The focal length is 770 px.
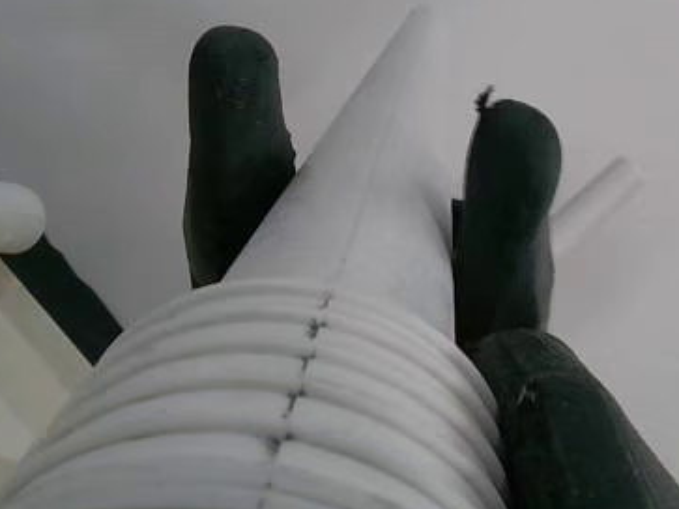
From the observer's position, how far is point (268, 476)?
6.1cm

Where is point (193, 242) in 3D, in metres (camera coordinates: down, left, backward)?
(-0.002, 0.025, -0.138)

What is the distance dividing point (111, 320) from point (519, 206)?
60.9 centimetres

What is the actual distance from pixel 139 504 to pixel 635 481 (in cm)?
4.0

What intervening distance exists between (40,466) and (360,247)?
43 mm

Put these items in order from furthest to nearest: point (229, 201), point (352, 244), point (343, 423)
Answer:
point (229, 201), point (352, 244), point (343, 423)

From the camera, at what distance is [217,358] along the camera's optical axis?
6.9cm

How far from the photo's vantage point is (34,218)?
1.942 feet

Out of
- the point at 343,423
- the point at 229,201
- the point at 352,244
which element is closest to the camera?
the point at 343,423

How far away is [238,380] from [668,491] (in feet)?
0.122

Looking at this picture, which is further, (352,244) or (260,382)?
(352,244)

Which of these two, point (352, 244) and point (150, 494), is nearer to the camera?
point (150, 494)

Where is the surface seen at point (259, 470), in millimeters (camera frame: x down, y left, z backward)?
(17, 6, -62)

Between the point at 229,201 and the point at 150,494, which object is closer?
the point at 150,494

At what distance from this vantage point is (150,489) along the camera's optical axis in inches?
2.51

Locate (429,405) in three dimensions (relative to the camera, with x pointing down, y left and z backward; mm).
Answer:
(13, -8, -64)

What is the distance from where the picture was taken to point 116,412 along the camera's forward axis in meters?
0.072

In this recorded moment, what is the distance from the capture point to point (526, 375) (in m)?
0.072

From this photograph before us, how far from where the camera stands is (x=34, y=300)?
572 mm

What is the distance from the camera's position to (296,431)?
0.063 meters

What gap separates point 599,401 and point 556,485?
0.42 inches

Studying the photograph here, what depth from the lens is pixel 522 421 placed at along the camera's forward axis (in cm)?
6.7
